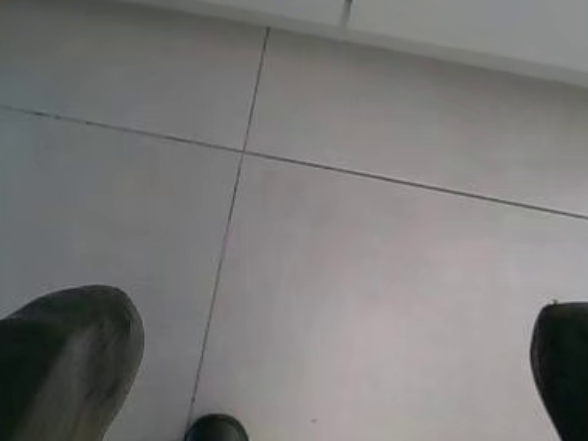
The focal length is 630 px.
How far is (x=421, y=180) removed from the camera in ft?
2.132

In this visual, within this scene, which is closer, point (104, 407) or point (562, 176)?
point (104, 407)

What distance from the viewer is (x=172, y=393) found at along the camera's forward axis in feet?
2.024

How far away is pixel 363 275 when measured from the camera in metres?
0.637

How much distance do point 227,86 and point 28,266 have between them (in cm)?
27.6

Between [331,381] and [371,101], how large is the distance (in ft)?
0.950

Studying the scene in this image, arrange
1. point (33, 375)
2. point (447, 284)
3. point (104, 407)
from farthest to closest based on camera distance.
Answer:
point (447, 284) > point (104, 407) > point (33, 375)

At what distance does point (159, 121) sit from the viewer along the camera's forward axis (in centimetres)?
66.1

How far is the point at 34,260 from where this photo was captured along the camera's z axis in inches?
25.03

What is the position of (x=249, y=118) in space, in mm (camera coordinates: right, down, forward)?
(-47, -105, 660)

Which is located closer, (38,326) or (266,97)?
(38,326)

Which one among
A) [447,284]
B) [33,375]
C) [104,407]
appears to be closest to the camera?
[33,375]

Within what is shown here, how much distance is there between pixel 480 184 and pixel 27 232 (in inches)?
18.44

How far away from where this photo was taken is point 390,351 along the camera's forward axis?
627 millimetres

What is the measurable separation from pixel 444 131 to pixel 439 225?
0.322 ft

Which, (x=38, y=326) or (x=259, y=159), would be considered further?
(x=259, y=159)

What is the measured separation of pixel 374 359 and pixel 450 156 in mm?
222

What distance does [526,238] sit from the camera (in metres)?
0.649

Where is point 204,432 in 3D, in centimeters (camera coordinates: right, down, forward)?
(-8.6, 20.3, 58.9)

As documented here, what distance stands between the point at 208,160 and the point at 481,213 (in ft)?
0.939

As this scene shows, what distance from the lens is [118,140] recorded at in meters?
0.657

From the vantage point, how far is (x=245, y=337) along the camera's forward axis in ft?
2.050

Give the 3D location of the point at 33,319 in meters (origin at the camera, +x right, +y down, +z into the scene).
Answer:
(-0.033, 0.012, 0.078)
